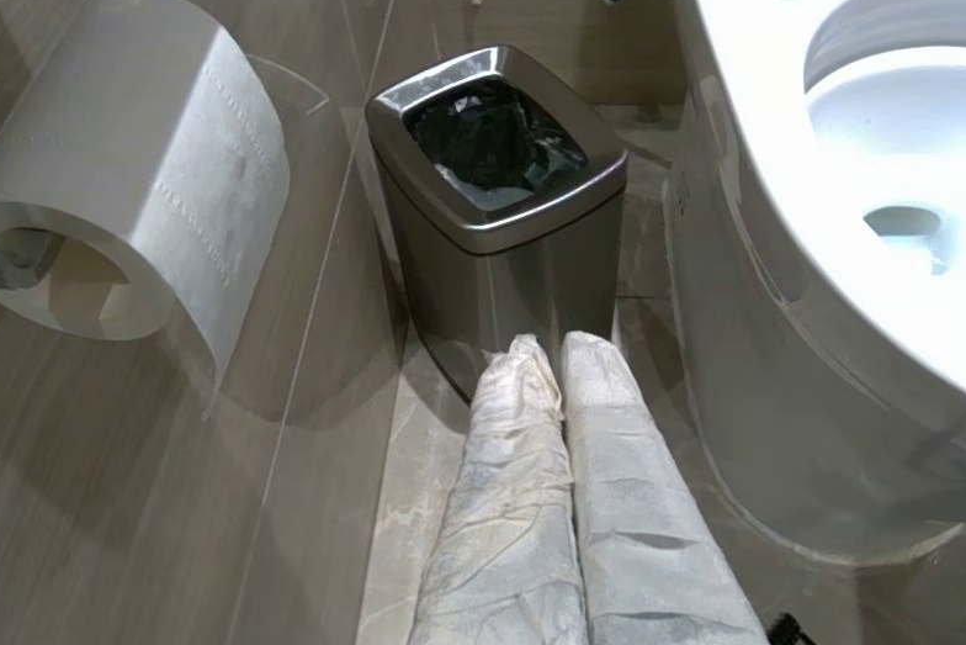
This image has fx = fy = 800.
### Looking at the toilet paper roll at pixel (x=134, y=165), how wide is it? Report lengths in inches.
approx. 3.8 inches

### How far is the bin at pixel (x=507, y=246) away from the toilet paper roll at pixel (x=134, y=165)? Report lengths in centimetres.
approx. 45.0 centimetres

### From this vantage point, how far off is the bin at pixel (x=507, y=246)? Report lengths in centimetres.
approx. 66.6 centimetres

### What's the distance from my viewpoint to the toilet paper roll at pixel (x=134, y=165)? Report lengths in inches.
approx. 9.4 inches

